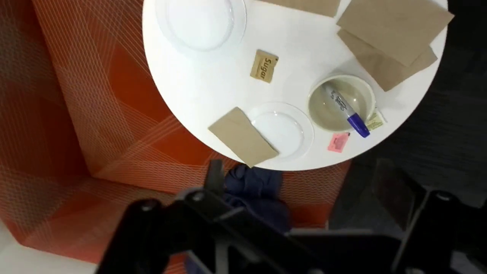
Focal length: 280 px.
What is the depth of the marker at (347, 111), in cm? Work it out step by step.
Physical span ≈ 13.8 cm
Edge pixels: (322, 84), (368, 134)
Apparent span = √((368 - 322)² + (134 - 84)²) = 68 px
Distance from the camera = focal length · physical span / apparent span = 280 · 13.8 / 68 = 56.8 cm
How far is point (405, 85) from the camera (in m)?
0.57
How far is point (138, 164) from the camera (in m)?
1.21
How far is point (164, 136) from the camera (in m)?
1.09
